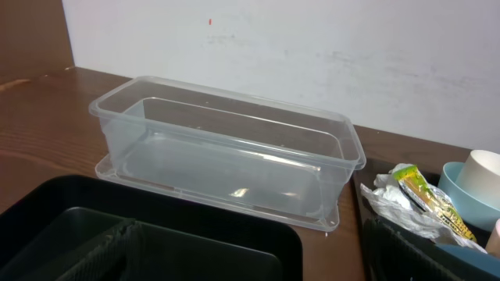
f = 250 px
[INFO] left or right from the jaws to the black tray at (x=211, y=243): Left
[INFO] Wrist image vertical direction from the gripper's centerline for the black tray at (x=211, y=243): Down
